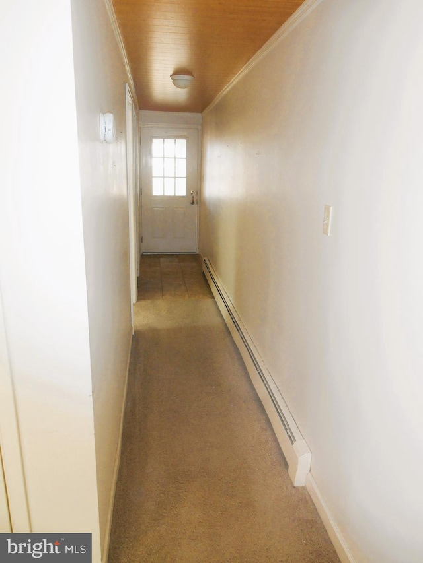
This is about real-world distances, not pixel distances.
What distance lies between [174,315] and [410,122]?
3.05 meters

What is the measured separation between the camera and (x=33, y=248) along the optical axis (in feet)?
3.62

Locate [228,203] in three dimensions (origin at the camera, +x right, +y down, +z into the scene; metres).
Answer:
(0.16, -0.73, 3.81)

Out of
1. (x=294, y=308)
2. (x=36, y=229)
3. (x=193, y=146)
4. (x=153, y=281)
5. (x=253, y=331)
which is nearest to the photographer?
(x=36, y=229)

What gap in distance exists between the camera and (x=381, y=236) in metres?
1.25

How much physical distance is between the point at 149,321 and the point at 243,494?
2145 mm

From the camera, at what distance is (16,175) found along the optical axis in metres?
1.05

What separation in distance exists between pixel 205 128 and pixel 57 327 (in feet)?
16.3

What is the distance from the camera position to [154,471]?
75.9 inches

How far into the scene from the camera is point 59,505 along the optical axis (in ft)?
4.27

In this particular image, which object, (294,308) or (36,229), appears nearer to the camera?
(36,229)

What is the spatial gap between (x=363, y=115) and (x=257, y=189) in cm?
141

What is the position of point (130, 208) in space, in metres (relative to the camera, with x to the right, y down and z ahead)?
(-0.70, -0.63, 3.51)

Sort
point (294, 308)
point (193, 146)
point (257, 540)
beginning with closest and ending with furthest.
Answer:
point (257, 540) < point (294, 308) < point (193, 146)

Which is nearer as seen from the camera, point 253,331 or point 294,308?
point 294,308

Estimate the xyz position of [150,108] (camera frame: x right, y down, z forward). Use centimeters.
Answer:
(-85, -241, 568)

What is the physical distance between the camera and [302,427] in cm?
195

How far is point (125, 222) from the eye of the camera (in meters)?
2.82

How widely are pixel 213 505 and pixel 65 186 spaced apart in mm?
1444

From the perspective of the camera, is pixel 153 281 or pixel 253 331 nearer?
pixel 253 331

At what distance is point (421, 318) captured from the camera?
3.49ft

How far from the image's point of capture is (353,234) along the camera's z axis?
56.0 inches

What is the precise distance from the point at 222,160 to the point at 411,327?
3.35 metres
